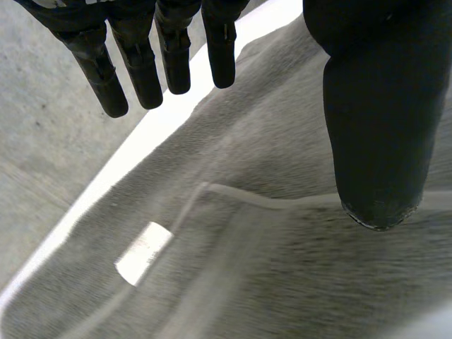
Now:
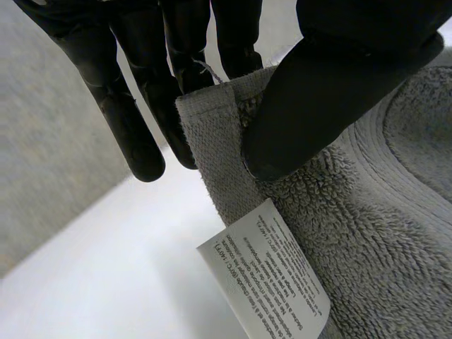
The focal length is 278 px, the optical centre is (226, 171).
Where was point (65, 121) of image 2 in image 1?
out of view
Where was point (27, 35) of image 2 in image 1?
out of view
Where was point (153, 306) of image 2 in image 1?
out of view
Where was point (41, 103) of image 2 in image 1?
out of view
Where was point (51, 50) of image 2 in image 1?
out of view
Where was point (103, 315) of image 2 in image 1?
out of view
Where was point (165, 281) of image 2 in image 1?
out of view
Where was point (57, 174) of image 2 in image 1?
out of view
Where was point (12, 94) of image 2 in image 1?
out of view
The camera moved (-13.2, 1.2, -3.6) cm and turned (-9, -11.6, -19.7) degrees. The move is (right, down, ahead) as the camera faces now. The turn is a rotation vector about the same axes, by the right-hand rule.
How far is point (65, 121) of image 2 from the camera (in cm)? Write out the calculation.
In image 1: out of view, so can't triangulate
Depth: about 52.2 cm
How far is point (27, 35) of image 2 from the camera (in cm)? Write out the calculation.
In image 1: out of view, so can't triangulate
Depth: about 46.3 cm
